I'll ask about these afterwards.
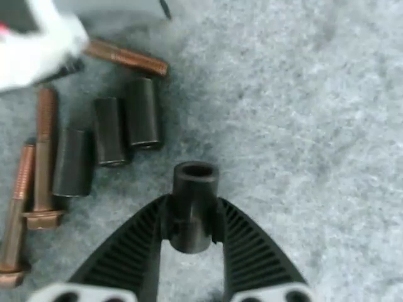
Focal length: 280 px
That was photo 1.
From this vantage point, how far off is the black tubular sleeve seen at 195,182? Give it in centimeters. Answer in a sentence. The depth is 11.1 cm.
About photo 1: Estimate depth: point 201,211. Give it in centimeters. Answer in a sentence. It's roughly 11.5 cm from the lens.
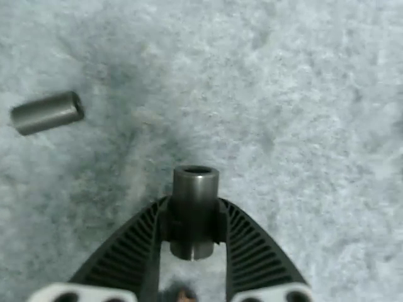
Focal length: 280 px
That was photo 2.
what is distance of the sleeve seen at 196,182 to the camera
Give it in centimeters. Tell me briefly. Around 11.2 cm.
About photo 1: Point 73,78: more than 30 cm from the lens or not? No
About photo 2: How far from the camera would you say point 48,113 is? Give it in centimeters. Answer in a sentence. I'd estimate 15.5 cm.
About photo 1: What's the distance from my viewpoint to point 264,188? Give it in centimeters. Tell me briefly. 15.0 cm or so.
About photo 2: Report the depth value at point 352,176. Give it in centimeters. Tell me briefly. Depth: 16.1 cm.
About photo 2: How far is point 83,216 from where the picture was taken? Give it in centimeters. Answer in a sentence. It's roughly 15.0 cm from the lens.
